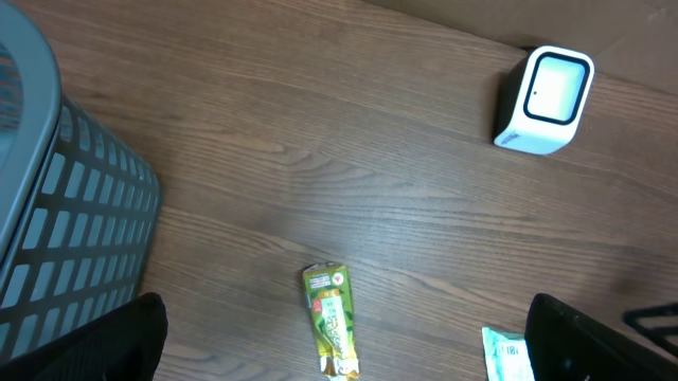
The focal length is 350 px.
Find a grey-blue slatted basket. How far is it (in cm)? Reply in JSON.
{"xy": [64, 212], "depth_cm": 23.7}
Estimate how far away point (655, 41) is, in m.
0.46
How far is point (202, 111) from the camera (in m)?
0.47
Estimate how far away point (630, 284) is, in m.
0.49
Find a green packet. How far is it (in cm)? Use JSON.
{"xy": [331, 333], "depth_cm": 40.1}
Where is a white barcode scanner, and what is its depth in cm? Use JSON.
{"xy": [546, 97], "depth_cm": 44.1}
